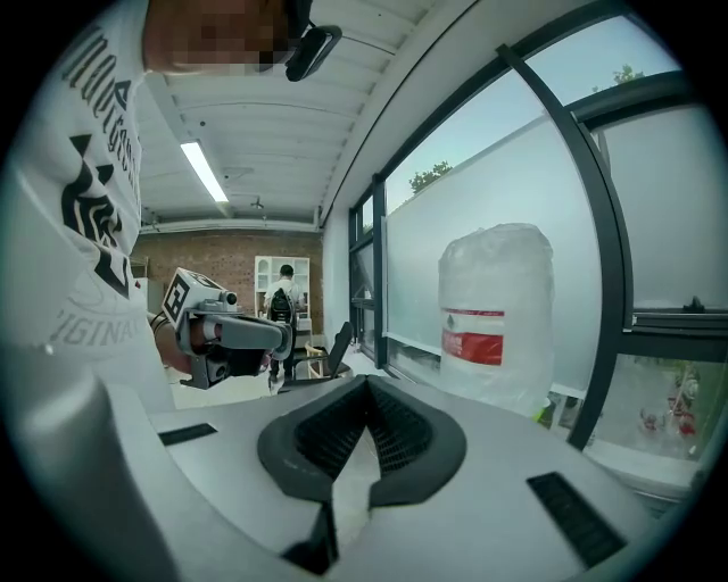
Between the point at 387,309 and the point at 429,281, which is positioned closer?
the point at 429,281

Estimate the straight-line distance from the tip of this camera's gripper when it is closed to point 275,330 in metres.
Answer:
0.132

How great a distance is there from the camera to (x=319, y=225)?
334.8 centimetres

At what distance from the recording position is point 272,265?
2998 millimetres

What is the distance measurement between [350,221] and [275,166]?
1.400 metres

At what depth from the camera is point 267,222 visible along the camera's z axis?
9.514 ft

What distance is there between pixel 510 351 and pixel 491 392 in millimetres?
83

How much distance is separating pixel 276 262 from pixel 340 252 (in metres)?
1.335

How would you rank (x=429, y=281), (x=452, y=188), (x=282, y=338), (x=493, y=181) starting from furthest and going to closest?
(x=429, y=281), (x=452, y=188), (x=493, y=181), (x=282, y=338)

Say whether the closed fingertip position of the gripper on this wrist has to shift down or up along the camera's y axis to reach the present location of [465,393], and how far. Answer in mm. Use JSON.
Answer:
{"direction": "down", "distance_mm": 154}

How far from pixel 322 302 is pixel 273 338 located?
11.056 feet

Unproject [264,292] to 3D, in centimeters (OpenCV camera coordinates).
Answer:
(-190.1, 0.6, 291.0)

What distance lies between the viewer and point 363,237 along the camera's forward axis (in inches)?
87.69

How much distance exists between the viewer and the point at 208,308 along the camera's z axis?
0.184 metres

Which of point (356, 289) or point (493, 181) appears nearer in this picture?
point (493, 181)

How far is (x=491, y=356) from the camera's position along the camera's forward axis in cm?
25.4

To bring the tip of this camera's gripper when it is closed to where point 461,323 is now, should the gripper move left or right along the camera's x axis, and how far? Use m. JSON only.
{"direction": "right", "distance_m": 0.191}

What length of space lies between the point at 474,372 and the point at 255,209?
3.926m

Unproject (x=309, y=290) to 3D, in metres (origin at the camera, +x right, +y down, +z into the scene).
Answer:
(-1.147, -0.039, 3.352)

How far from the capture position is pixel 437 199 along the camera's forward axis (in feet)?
3.585

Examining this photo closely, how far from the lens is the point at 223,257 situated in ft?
9.159

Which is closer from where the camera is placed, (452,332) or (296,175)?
(452,332)

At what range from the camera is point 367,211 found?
2313 millimetres

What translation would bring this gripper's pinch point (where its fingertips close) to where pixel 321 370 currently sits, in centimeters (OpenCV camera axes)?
(-43.4, 69.7, 143.9)

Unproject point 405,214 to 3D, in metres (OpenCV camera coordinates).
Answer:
(0.350, -0.713, 1.466)

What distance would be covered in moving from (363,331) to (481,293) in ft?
7.522

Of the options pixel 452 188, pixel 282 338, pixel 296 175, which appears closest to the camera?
pixel 282 338
